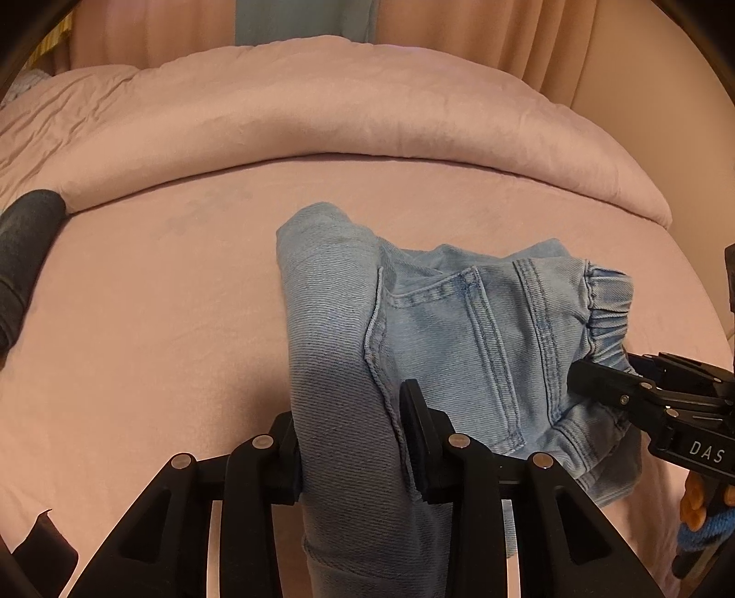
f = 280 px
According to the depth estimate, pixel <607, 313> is 10.8 centimeters from the camera.
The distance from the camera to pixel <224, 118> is 20.1 centimeters.
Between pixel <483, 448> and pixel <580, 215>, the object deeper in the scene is pixel <580, 215>.
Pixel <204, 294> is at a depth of 16.4 centimeters.
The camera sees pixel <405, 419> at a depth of 9.2 centimeters.
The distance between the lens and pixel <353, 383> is 9.3 centimeters.
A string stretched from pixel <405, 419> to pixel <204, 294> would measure 14.6 centimeters.
